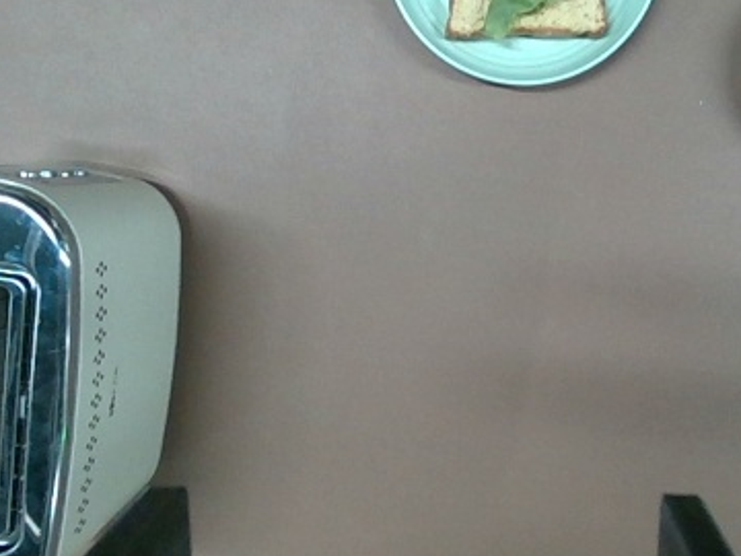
1. do i go right to grab the toaster? Write 1 for yes and 0 for no.
0
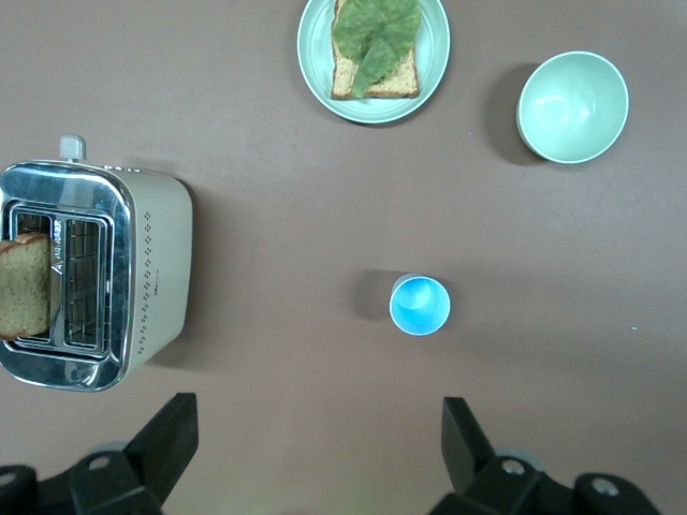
2. do i go right to grab the toaster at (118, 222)? Write 1 for yes and 0 for no.
0
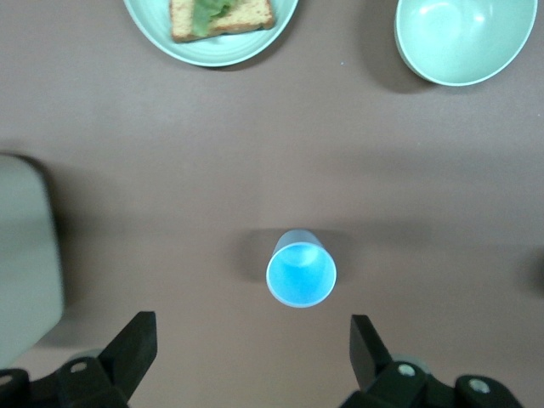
3. do i go right to grab the light-blue cup at (301, 271)? Write 1 for yes and 0 for no.
1
